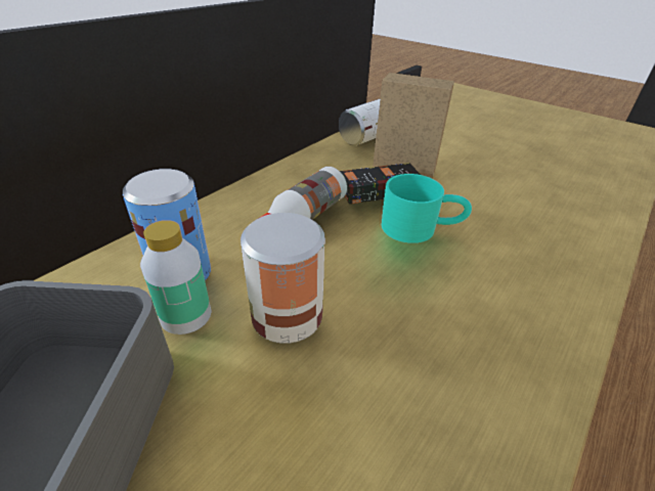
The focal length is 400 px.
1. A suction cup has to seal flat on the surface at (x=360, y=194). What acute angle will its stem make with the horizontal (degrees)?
0 deg
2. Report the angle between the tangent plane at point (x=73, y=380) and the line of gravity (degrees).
90 deg
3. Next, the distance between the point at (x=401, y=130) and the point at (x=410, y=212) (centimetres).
19.3 cm
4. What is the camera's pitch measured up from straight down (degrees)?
52 deg
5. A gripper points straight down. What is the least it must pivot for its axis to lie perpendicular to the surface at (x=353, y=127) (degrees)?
90 deg
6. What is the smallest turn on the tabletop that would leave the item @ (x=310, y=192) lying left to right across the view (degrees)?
54 deg
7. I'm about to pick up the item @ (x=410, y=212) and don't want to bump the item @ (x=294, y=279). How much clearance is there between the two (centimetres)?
15.4 cm
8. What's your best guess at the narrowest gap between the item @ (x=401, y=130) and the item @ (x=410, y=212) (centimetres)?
10.8 cm
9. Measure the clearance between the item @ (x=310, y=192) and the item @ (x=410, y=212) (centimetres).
6.3 cm
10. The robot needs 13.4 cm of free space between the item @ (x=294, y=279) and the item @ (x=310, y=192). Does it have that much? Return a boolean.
False
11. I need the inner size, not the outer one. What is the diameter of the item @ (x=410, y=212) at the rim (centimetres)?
6.9 cm
